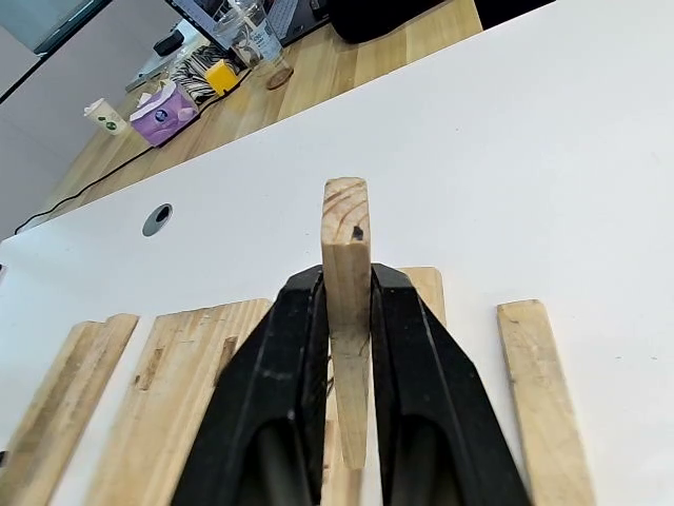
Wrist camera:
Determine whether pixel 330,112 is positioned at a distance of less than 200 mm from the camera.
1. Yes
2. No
2. No
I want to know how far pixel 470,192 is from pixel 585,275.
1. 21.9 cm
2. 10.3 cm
2. 10.3 cm
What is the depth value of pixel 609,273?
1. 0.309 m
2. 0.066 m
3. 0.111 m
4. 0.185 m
4. 0.185 m
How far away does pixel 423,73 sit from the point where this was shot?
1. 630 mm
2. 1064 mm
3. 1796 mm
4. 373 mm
4. 373 mm
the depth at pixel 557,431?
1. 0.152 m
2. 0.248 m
1. 0.152 m
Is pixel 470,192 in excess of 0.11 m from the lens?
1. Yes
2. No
1. Yes
